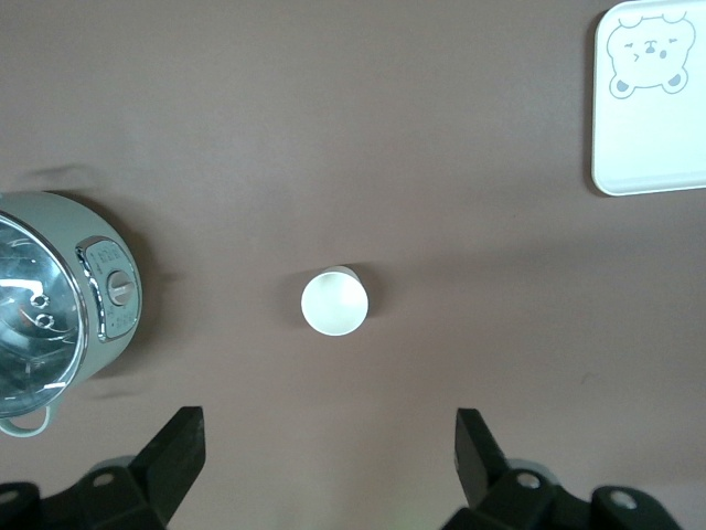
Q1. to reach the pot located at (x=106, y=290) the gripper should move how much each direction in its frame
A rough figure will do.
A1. Left by 11 inches, up by 0 inches and forward by 12 inches.

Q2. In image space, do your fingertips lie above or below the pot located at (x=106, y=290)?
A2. Below.

